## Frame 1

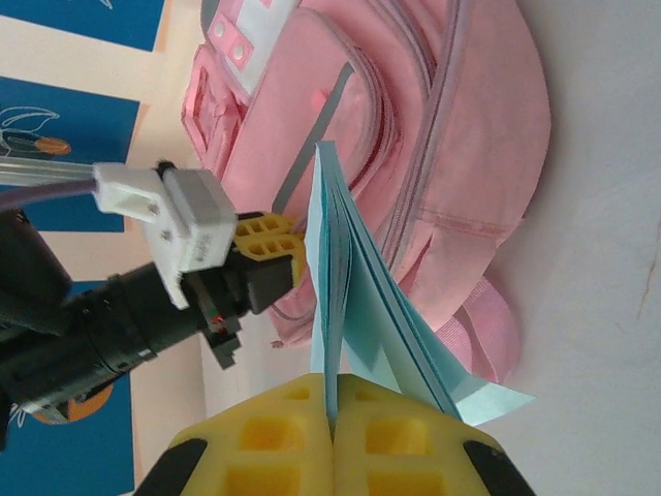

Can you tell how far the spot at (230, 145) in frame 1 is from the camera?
15.5 in
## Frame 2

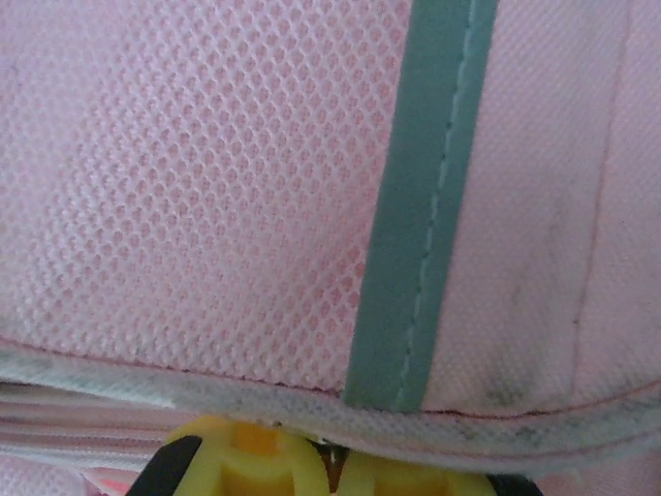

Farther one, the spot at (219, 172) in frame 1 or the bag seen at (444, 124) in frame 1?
The spot at (219, 172) in frame 1
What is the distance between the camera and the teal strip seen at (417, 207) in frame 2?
2.4 in
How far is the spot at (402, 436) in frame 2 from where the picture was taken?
2.5 in
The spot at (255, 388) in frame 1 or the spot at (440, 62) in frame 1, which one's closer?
The spot at (440, 62) in frame 1
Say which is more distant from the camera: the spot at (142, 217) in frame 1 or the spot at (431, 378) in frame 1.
The spot at (142, 217) in frame 1
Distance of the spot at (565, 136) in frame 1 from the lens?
8.7 in
